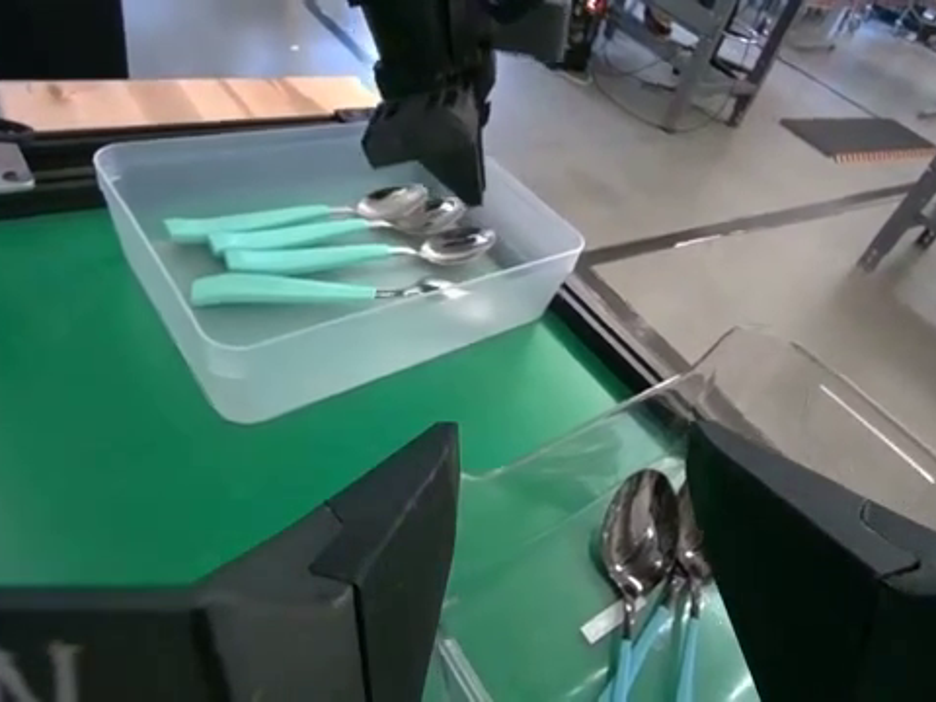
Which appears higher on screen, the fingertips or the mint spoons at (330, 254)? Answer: The mint spoons at (330, 254)
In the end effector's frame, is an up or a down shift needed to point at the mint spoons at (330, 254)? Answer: Down
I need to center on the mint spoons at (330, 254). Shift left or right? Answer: Left
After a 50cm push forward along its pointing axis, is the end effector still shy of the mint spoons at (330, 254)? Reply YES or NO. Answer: NO
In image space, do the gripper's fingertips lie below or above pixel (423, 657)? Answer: Above
